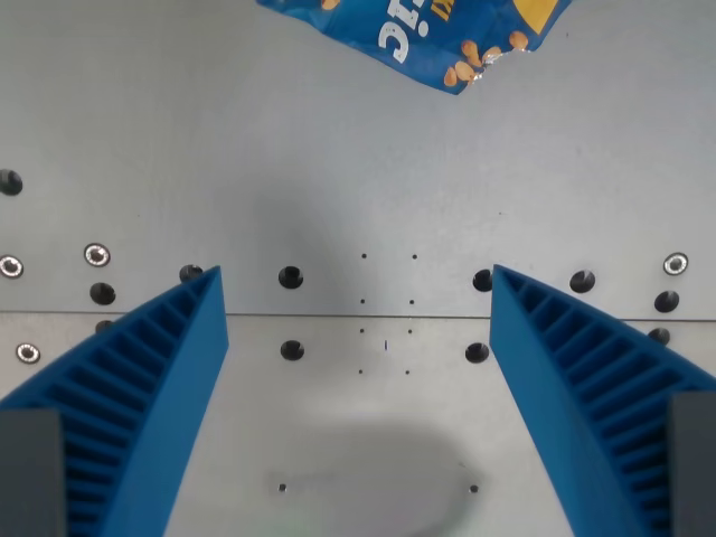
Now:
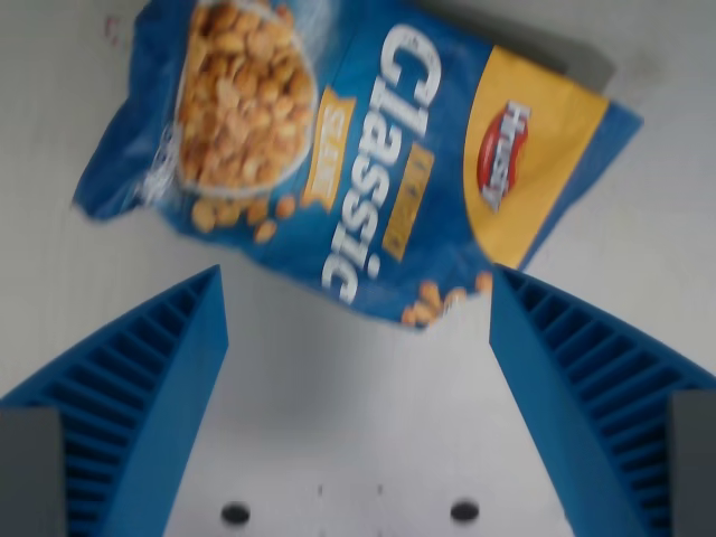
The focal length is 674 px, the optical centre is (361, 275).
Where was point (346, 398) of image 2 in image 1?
[389, 171]
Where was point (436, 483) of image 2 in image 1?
[462, 256]
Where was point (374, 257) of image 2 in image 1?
[423, 22]
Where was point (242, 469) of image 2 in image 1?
[298, 237]
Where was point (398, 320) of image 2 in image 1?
[441, 82]
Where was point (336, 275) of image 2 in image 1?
[390, 40]
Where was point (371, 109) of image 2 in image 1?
out of view
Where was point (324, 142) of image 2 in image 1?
out of view
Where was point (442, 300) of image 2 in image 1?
[480, 59]
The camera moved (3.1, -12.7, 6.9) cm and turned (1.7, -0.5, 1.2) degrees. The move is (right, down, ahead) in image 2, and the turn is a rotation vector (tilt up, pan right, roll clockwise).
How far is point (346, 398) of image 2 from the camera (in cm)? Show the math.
In image 1: (389, 171)
Lens distortion: small
Without the rotation = (389, 171) rotated by (-1.7, 0.5, -1.2) degrees = (393, 191)
Disparity in y = 191 - 398 = -207 px
Pixels from centre = 191 - 275 = -84 px
Depth = (focal length × move down - pixels from centre × move ahead) / disparity = (674 × (-12.7) - (-84) × 6.9) / (-207) = (-8559.8 - (-579.6)) / (-207) = -7980.2 / (-207) = 38.6 cm
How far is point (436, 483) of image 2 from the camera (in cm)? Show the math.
In image 1: (462, 256)
Lens distortion: small
Without the rotation = (462, 256) rotated by (-1.7, 0.5, -1.2) degrees = (468, 274)
Disparity in y = 274 - 483 = -209 px
Pixels from centre = 274 - 275 = -1 px
Depth = (focal length × move down - pixels from centre × move ahead) / disparity = (674 × (-12.7) - (-1) × 6.9) / (-209) = (-8559.8 - (-6.9)) / (-209) = -8552.9 / (-209) = 40.9 cm
